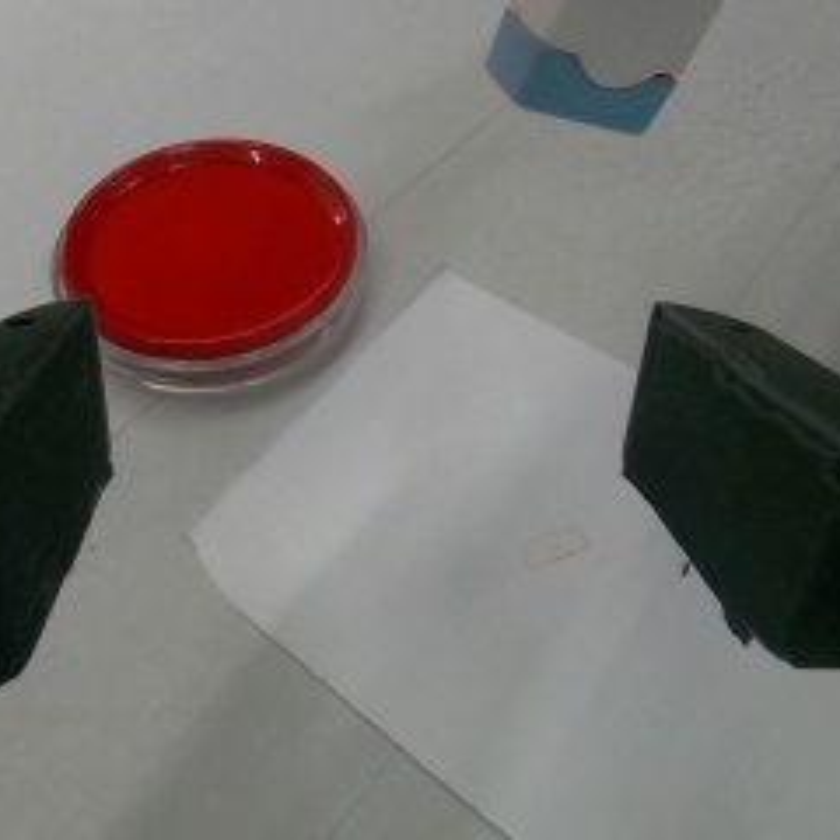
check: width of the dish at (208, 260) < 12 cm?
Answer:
Yes
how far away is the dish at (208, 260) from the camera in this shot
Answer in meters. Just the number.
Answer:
0.191
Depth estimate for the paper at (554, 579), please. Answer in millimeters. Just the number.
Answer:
155
